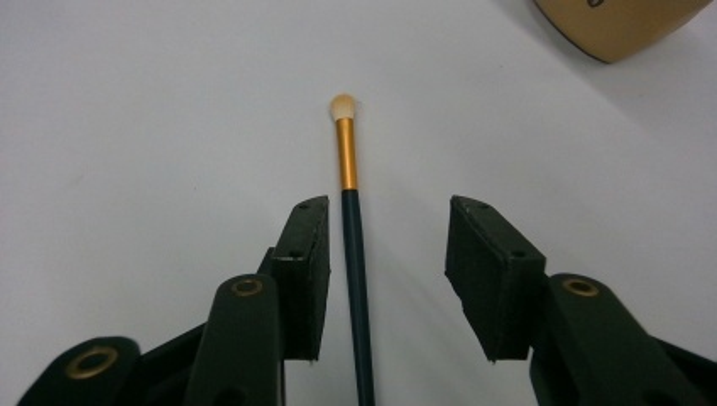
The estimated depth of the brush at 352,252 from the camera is 0.151 meters.
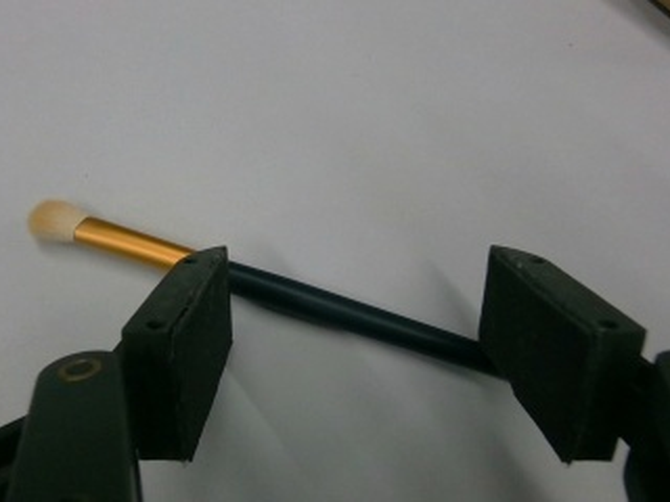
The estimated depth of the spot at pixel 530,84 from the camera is 0.147 meters.
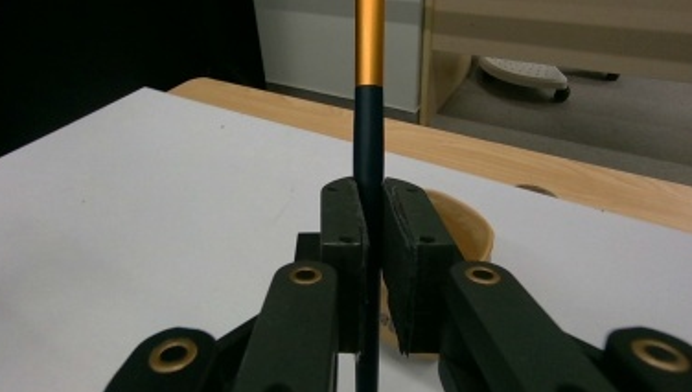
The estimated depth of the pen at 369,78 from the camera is 0.087 meters.
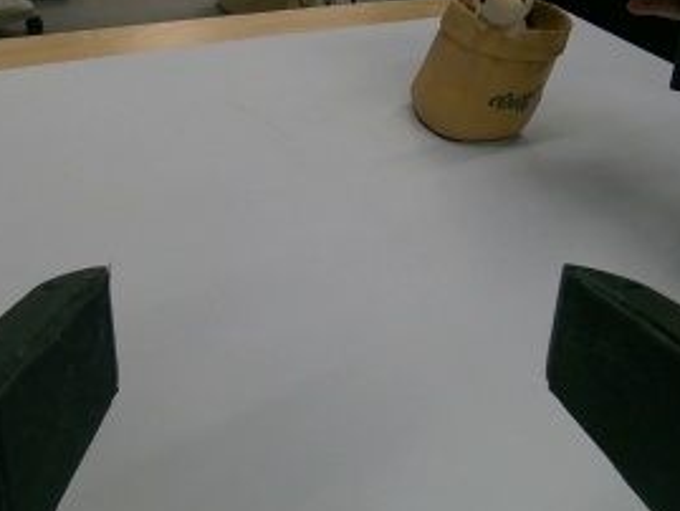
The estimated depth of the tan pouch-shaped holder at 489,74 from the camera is 0.352 meters.
